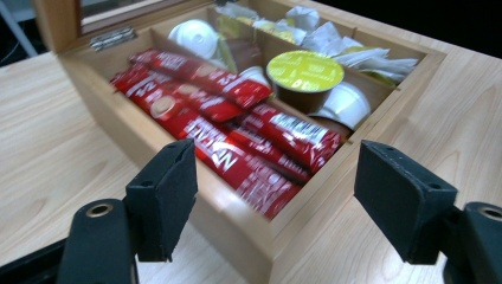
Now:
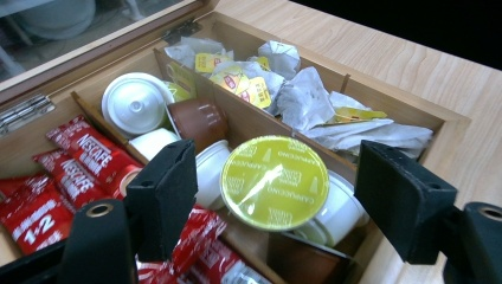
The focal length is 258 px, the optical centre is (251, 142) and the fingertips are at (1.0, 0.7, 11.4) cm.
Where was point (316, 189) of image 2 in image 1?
[334, 75]
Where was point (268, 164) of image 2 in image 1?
[300, 62]
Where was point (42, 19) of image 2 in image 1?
out of view
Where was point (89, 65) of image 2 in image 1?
[163, 10]
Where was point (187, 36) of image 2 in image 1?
[231, 2]
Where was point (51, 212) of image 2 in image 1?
[152, 81]
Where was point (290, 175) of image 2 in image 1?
[317, 68]
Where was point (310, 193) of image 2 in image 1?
[330, 76]
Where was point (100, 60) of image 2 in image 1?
[171, 8]
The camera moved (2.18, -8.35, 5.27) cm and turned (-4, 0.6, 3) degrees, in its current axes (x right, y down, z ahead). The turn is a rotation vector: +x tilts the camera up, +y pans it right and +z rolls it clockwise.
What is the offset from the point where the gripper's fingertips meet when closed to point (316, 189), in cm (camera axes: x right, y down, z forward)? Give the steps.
In image 1: (334, 75)
Lens distortion: small
Without the rotation = (334, 75) rotated by (4, -0.6, -3) degrees = (329, 51)
Parallax in y = 51 - 189 = -138 px
Pixels from centre = 51 - 142 = -91 px
Depth = (focal length * move down - pixels from centre * move ahead) / parallax = (258 * (-8.35) - (-91) * 5.27) / (-138) = (-2154.3 - (-479.57)) / (-138) = -1674.73 / (-138) = 12.1 cm
Right of the camera = (x - centre x) * depth / focal length = (316 - 251) * 12.1 / 258 = 3.0 cm
Down from the camera = (y - centre y) * depth / focal length = (189 - 142) * 12.1 / 258 = 2.2 cm
Offset = (right, down, depth) - fingertips = (3.0, 2.2, 12.1) - (1.0, 0.7, 11.4) = (2.0, 1.5, 0.7) cm
Between the fingers? maybe
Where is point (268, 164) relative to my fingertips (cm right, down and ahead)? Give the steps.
In image 1: (300, 62)
Lens distortion: small
Without the rotation = (300, 62) rotated by (4, -0.6, -3) degrees = (294, 39)
Parallax in y = 39 - 164 = -125 px
Pixels from centre = 39 - 142 = -103 px
Depth = (focal length * move down - pixels from centre * move ahead) / parallax = (258 * (-8.35) - (-103) * 5.27) / (-125) = (-2154.3 - (-542.81)) / (-125) = -1611.49 / (-125) = 12.9 cm
Right of the camera = (x - centre x) * depth / focal length = (268 - 251) * 12.9 / 258 = 0.9 cm
Down from the camera = (y - centre y) * depth / focal length = (164 - 142) * 12.9 / 258 = 1.1 cm
Offset = (right, down, depth) - fingertips = (0.9, 1.1, 12.9) - (1.0, 0.7, 11.4) = (-0.1, 0.4, 1.5) cm
Between the fingers? maybe
